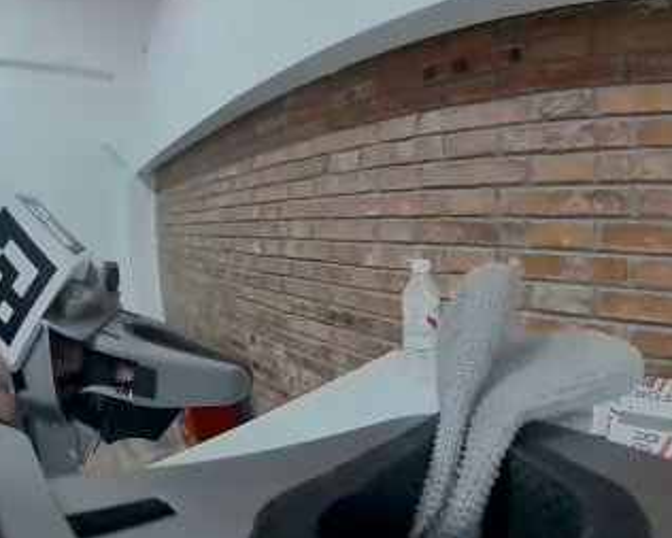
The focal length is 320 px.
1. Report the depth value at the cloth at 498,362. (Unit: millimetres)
93 millimetres
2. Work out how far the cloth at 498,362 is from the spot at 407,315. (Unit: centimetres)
46.4 centimetres
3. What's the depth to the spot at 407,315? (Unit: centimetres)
55.0 centimetres
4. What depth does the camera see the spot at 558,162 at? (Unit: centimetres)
43.6 centimetres
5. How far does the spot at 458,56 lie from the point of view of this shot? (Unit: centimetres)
55.8 centimetres
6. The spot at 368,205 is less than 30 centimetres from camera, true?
no
